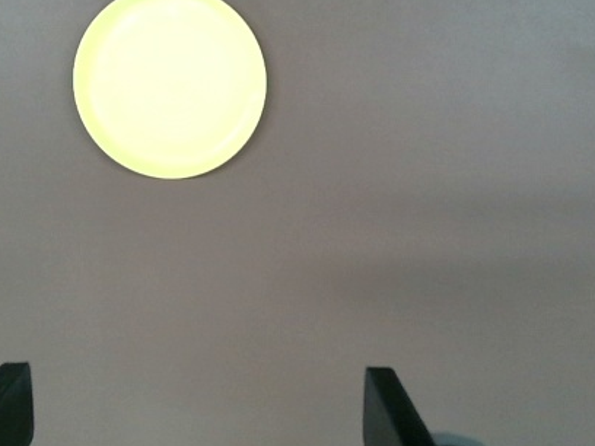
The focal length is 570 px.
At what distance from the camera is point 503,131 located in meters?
0.595

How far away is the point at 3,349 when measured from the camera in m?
0.588

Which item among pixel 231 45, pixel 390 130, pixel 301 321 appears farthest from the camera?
pixel 301 321

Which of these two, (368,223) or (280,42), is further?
(368,223)

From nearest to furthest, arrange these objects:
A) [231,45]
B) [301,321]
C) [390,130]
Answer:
[231,45]
[390,130]
[301,321]

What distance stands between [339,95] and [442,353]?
305 mm

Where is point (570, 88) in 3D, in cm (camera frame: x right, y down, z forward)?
(27.7, -13.8, 59.2)

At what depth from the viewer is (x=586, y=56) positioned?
0.586 metres

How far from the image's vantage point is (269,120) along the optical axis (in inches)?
22.15

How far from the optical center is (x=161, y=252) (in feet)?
1.911

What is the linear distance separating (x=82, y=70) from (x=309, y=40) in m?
0.223

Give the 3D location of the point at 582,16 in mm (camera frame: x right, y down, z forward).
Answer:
(284, -207, 575)

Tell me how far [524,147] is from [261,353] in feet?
1.150

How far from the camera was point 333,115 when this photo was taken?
0.569 metres

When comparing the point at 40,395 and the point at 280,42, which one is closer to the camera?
the point at 280,42

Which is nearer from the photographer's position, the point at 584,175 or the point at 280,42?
the point at 280,42

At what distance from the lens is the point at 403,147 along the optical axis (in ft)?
1.923

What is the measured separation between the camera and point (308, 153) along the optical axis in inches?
22.67

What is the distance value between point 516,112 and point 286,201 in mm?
252

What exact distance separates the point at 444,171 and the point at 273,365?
275 millimetres

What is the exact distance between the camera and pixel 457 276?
0.628 m

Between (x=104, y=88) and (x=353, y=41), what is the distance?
9.85 inches

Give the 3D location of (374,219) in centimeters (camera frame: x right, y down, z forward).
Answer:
(7.8, -0.5, 60.1)
